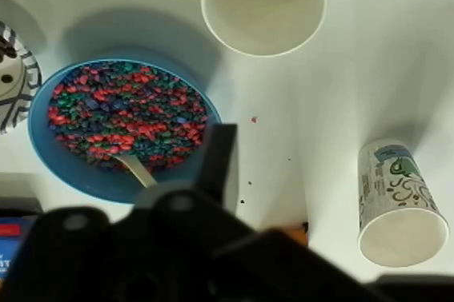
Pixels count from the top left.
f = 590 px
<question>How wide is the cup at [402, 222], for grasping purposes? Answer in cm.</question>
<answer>Approx. 7.1 cm.</answer>
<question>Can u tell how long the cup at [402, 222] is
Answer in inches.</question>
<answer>Approx. 4.9 in.</answer>
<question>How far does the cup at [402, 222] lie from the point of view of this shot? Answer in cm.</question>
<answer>Approx. 55.5 cm.</answer>
